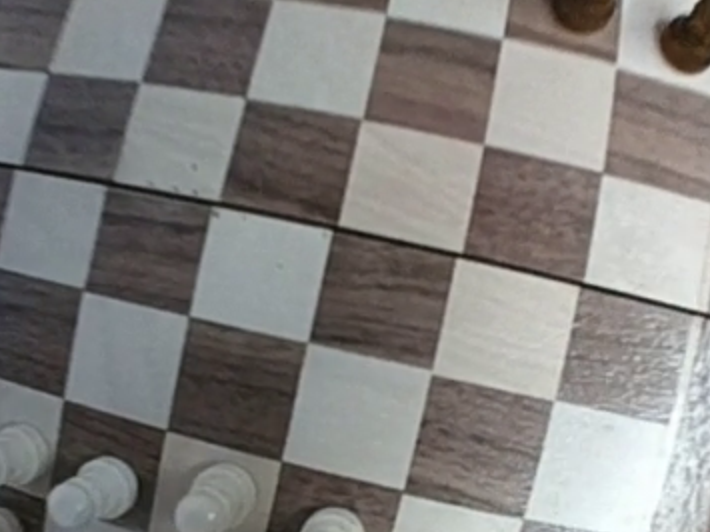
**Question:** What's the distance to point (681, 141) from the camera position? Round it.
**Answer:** 16 cm

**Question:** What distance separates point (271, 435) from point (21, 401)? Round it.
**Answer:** 7 cm

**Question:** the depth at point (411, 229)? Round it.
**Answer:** 16 cm

